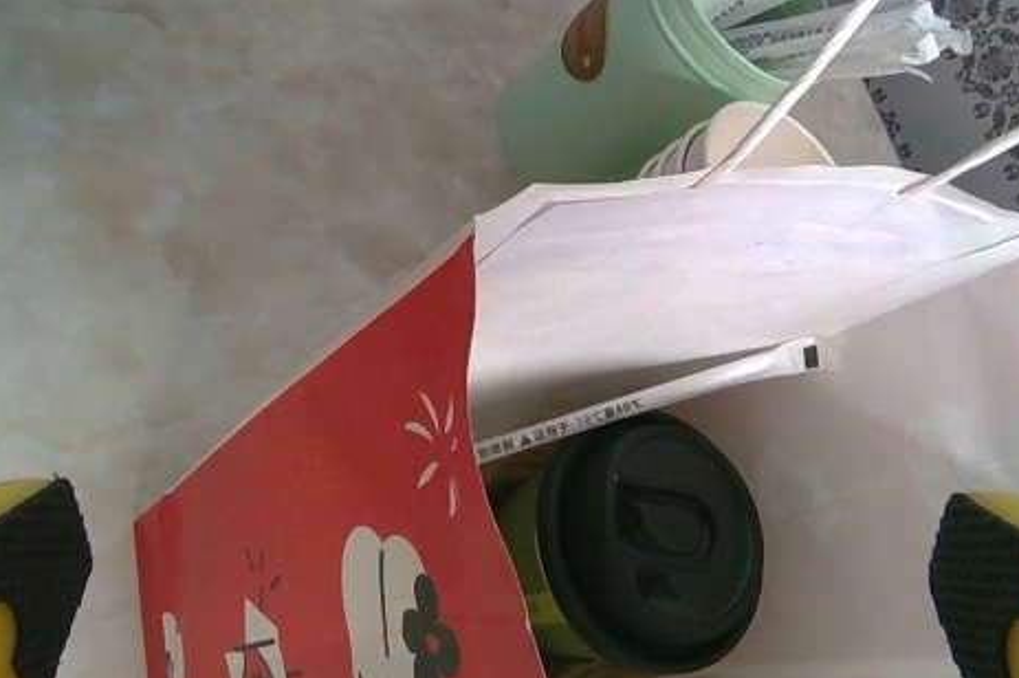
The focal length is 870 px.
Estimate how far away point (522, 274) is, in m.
0.188
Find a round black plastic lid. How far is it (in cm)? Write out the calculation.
Pixel: (645, 516)
Edges: (612, 426), (693, 668)
Span in pixels = sqrt((693 - 612)^2 + (668 - 426)^2) = 255 px
Real span: about 8.1 cm
Depth = focal length * real span / span in pixels = 870 * 8.1 / 255 = 27.6 cm
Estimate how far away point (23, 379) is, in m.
0.325
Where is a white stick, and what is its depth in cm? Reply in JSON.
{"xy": [804, 355], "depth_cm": 31.4}
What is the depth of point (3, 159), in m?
0.354
